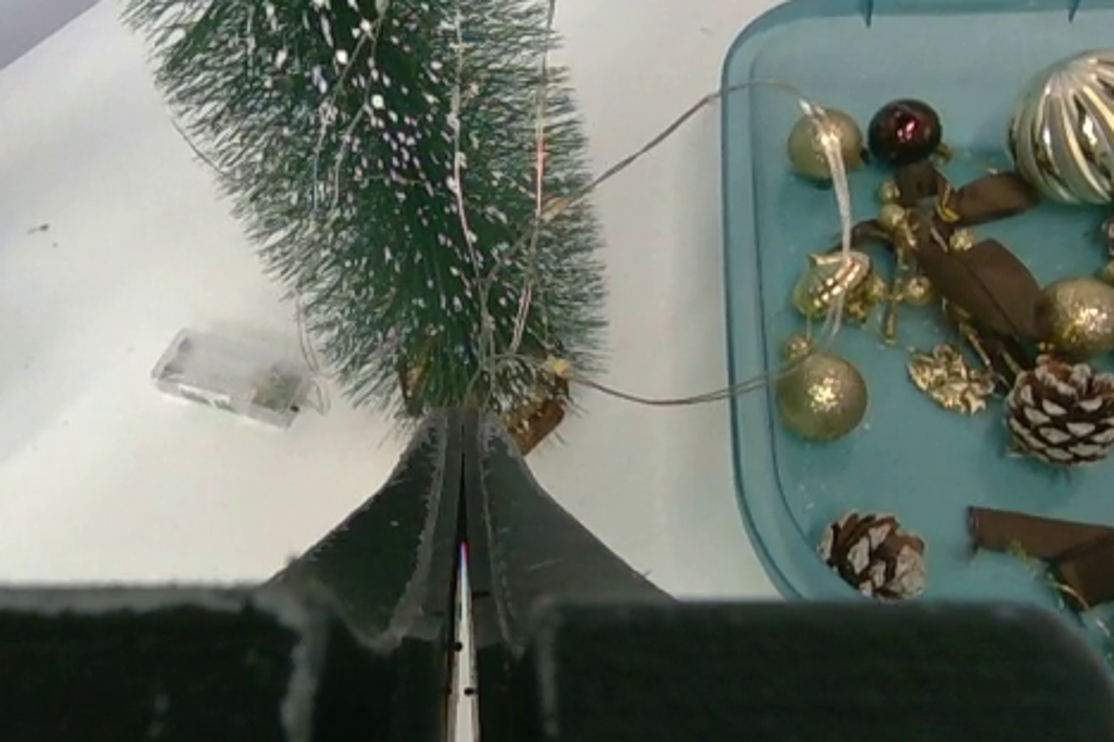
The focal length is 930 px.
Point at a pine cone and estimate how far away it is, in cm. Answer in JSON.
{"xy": [879, 560], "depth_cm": 34.4}
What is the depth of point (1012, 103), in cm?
48.6
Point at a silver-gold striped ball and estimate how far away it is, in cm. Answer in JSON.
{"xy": [1103, 120], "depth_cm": 43.0}
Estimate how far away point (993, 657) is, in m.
0.033
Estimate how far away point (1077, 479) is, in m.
0.388
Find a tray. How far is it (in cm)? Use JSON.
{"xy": [960, 48], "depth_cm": 48.9}
